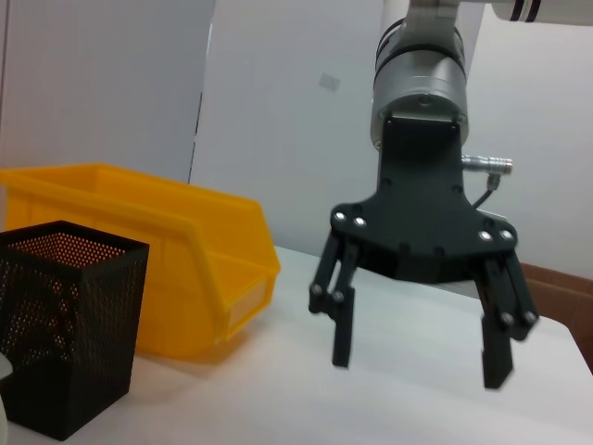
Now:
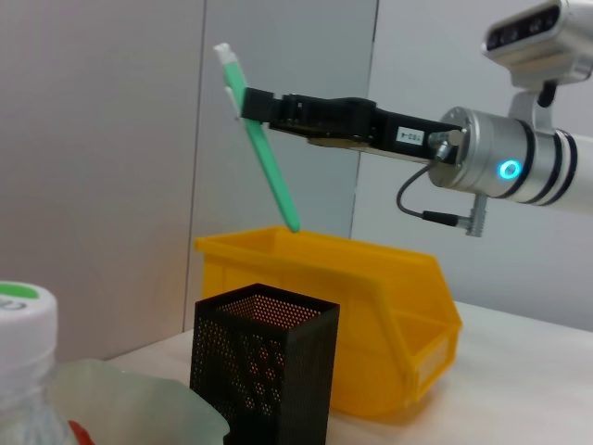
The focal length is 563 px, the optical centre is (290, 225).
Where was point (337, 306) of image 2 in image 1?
[146, 246]
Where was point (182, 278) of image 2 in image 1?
out of view
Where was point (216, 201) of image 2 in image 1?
[29, 131]
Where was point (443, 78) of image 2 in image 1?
[286, 27]
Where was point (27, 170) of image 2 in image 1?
out of view
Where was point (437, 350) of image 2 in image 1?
[253, 292]
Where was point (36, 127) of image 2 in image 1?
out of view
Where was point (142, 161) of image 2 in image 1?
out of view
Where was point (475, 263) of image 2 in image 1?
[306, 213]
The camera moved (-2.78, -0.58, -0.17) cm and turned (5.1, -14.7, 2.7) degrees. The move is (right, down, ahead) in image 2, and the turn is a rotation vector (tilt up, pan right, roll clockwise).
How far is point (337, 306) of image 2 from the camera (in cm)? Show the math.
Match in image 1: (146, 246)
Lens distortion: small
With the camera's turn undone = (146, 246) rotated by (-5.1, 14.7, -2.7) degrees = (295, 299)
Parallax in x = 295 - 337 = -42 px
Pixels from centre = 295 - 290 = 5 px
Depth = (focal length * move right - pixels from centre * move ahead) / parallax = (563 * (-2.78) - 5 * (-0.17)) / (-42) = (-1565.14 - (-0.85)) / (-42) = -1564.29 / (-42) = 37.2 cm
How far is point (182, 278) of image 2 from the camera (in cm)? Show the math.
Match in image 1: out of view, so can't triangulate
Depth by eye: about 60.4 cm
